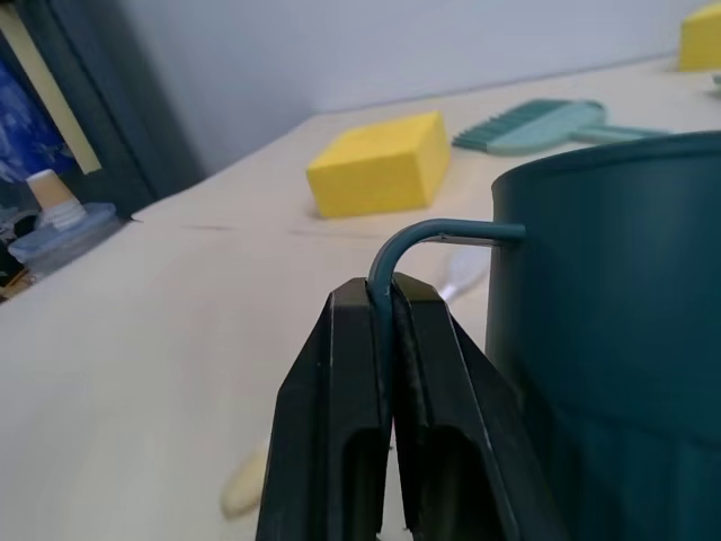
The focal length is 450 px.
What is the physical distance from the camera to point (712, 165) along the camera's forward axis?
7.0 centimetres

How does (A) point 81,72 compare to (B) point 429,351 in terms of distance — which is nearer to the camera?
(B) point 429,351

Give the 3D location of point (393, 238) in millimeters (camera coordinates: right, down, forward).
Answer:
(8, -6, 88)

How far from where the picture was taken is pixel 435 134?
371 mm

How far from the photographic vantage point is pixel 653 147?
0.240 feet

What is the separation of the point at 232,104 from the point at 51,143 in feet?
1.099

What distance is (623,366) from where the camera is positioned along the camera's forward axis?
0.074 metres

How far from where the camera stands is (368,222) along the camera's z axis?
0.346 metres

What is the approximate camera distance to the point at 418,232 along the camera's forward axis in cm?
8.8

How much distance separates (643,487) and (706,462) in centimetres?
1.0

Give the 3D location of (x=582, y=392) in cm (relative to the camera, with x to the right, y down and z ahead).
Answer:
(4.1, 2.2, 7.7)

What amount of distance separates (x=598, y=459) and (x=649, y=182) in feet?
0.158

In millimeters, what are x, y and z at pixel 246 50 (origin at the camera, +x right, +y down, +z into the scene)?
(-190, -390, 779)

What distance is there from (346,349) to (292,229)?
1.054 feet

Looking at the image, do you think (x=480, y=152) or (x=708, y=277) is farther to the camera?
(x=480, y=152)

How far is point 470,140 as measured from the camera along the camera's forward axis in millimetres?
416

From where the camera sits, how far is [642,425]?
71 millimetres

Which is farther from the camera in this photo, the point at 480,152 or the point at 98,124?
the point at 98,124

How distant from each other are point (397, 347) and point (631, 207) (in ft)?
0.154

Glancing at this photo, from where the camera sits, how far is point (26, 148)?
2.575ft

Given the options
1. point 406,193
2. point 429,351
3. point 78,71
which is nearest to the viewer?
point 429,351

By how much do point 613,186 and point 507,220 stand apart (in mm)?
22

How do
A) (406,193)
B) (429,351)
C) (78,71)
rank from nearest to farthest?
(429,351) < (406,193) < (78,71)
